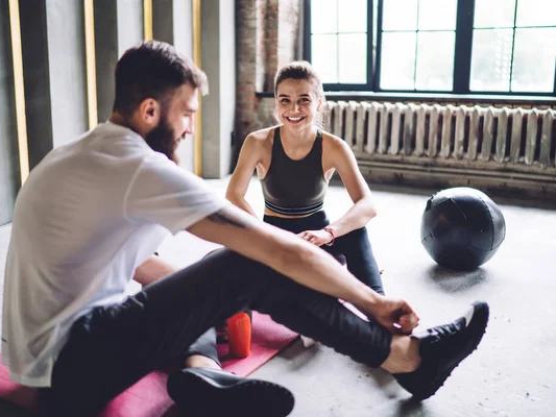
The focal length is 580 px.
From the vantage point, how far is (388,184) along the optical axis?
5.71 metres

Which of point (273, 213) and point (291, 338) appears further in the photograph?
point (273, 213)

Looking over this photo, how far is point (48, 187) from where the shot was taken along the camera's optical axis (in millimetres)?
1333

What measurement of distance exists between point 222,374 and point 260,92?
185 inches

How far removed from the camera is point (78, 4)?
13.6 ft

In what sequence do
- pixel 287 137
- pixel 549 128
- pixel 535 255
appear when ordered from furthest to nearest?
pixel 549 128 → pixel 535 255 → pixel 287 137

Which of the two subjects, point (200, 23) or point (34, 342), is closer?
point (34, 342)

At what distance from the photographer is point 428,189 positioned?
5435 mm

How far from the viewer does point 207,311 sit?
1422 mm

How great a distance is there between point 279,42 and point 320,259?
4779 mm

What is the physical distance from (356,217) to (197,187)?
3.90 feet

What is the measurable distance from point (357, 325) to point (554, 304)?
153 centimetres

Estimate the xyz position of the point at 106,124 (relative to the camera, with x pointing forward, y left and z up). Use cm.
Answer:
(140, 41, 20)

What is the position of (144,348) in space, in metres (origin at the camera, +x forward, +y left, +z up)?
(1.36, 0.31, -0.33)

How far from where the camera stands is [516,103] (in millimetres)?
5091

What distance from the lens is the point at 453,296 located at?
8.95 ft

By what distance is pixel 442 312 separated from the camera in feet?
8.36

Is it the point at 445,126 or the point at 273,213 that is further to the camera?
the point at 445,126

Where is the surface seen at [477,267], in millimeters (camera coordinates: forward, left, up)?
(3140, -1065, -315)

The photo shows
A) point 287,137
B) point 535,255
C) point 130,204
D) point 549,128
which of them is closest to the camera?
point 130,204

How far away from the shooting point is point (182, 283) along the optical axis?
4.61ft

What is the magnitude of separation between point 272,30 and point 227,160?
138 cm

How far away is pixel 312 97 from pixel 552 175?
3379 millimetres
